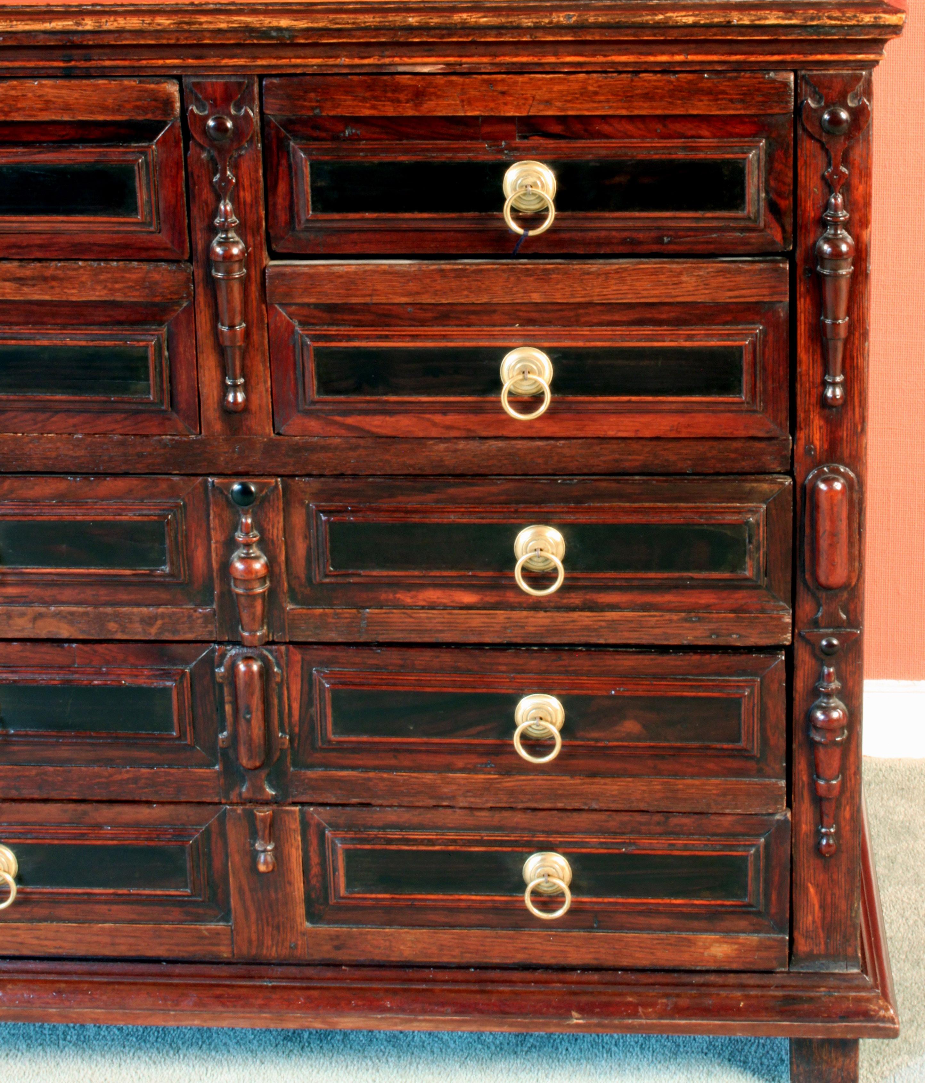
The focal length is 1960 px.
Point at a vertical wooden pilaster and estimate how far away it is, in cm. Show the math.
Pixel: (830, 503)
Opposite edges: (822, 965), (837, 78)
Size in the image = sqrt((837 - 822)**2 + (965 - 78)**2) = 887 px
Physical size ~ 72.1 cm
Distance from the camera = focal length * physical size / size in the image = 1960 * 72.1 / 887 = 159.3 cm
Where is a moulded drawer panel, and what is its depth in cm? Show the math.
Pixel: (546, 119)
Opposite edges: (269, 163), (789, 163)
Size in the image = 789 - 269 = 520 px
Physical size ~ 40.8 cm
Distance from the camera = focal length * physical size / size in the image = 1960 * 40.8 / 520 = 153.8 cm
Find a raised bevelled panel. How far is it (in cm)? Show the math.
Pixel: (487, 186)
Opposite edges: (312, 186), (744, 186)
Size in the image = 744 - 312 = 432 px
Physical size ~ 34.0 cm
Distance from the camera = focal length * physical size / size in the image = 1960 * 34.0 / 432 = 154.3 cm
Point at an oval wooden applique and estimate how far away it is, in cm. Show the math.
Pixel: (832, 531)
Opposite edges: (831, 473), (833, 589)
Size in the image = sqrt((833 - 831)**2 + (589 - 473)**2) = 116 px
Physical size ~ 9.4 cm
Distance from the camera = focal length * physical size / size in the image = 1960 * 9.4 / 116 = 158.8 cm
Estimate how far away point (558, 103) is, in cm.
152.2
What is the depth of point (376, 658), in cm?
164.9
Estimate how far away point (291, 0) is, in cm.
152.9
